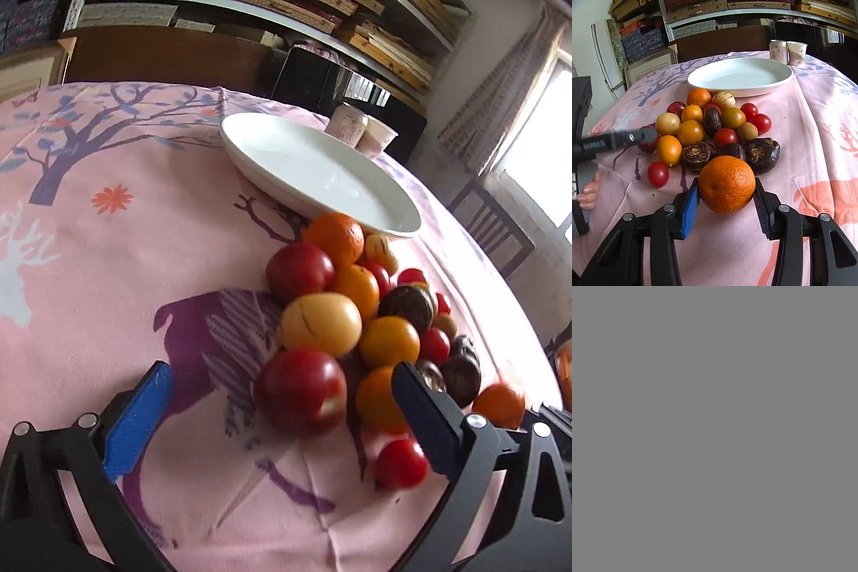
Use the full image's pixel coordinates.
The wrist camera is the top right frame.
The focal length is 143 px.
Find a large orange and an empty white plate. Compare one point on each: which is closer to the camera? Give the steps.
Large orange: pixel (727, 184), depth ≈ 9.6 cm
Empty white plate: pixel (740, 76), depth ≈ 35.0 cm
Comparison: 9.6 < 35.0
Answer: large orange
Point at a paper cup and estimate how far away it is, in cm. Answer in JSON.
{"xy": [796, 52], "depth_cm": 35.8}
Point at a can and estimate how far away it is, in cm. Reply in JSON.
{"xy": [778, 51], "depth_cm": 37.3}
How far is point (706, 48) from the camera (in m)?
1.029
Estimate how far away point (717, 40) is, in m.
0.981
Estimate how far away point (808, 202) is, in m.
0.118
